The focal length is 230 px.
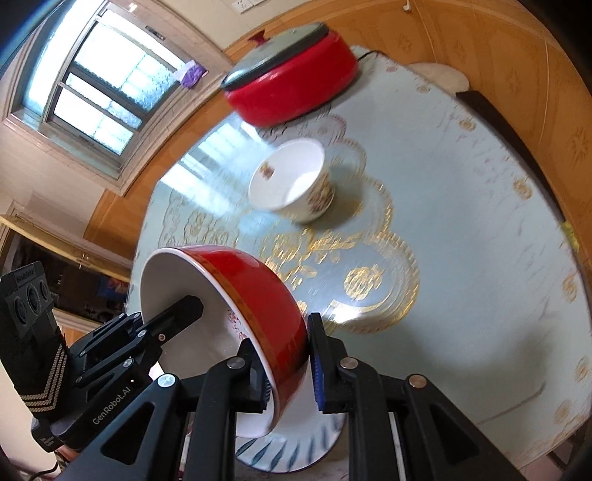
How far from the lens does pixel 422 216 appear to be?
23.0cm

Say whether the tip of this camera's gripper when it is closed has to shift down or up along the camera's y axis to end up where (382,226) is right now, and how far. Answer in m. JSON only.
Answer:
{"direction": "up", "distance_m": 0.073}

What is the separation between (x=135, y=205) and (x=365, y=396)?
223.9 centimetres

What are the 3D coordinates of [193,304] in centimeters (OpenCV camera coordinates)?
(-7.2, 3.5, 15.3)

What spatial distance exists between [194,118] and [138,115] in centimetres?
47.7

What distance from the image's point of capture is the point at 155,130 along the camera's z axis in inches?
45.90

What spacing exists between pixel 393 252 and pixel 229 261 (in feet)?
0.648

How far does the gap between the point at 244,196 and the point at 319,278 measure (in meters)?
0.238

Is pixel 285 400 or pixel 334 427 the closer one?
pixel 285 400

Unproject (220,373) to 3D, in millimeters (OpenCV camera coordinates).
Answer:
(-26, 42, 71)

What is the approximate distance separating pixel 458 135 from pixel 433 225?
16.4 centimetres

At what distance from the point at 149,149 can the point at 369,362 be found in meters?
1.762

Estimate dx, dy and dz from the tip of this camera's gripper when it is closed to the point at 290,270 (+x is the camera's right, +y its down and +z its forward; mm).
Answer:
(-2, -20, 171)

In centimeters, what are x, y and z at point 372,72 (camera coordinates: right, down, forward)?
(18.8, -42.9, 37.0)

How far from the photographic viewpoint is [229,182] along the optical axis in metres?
0.472

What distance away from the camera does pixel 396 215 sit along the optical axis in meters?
0.249

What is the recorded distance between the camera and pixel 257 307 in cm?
8.8

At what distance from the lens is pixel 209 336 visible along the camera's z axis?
16.3 centimetres

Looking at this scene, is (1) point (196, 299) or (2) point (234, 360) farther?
(1) point (196, 299)

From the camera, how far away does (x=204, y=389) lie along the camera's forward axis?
0.204ft

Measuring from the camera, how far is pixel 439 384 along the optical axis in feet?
0.518

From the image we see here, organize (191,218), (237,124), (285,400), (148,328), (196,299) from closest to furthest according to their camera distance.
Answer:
1. (285,400)
2. (148,328)
3. (196,299)
4. (191,218)
5. (237,124)

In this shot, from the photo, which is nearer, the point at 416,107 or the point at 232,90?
the point at 416,107

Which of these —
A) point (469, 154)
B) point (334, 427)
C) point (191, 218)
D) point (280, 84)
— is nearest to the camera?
point (334, 427)

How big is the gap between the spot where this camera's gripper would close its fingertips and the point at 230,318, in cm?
5.5

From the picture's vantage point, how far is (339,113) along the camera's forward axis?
37.1 centimetres

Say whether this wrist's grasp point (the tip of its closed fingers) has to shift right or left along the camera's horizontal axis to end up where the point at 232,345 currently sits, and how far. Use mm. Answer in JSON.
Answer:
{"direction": "left", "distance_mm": 47}
